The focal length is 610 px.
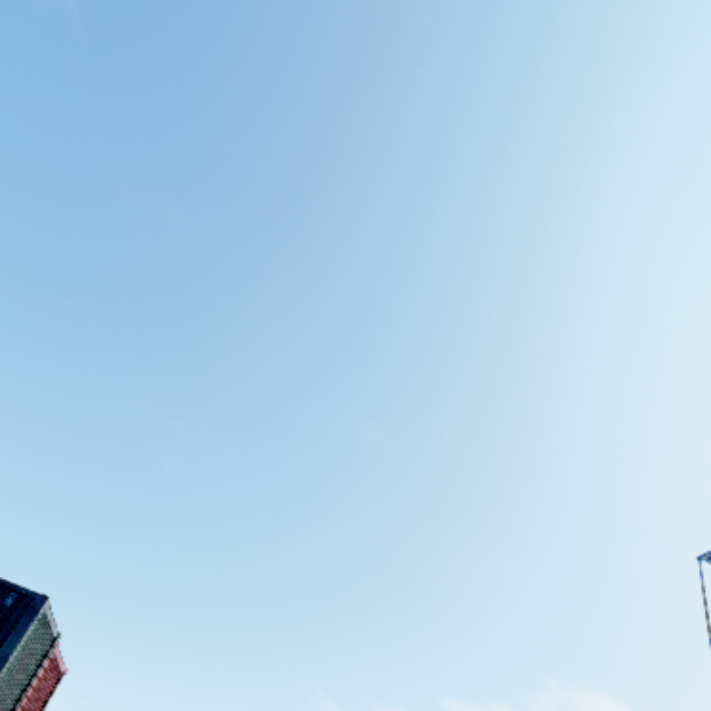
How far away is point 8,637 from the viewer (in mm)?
11414

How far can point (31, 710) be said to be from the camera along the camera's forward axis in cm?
1432

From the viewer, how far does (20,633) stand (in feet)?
37.7

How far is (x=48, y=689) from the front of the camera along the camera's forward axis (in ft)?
49.6
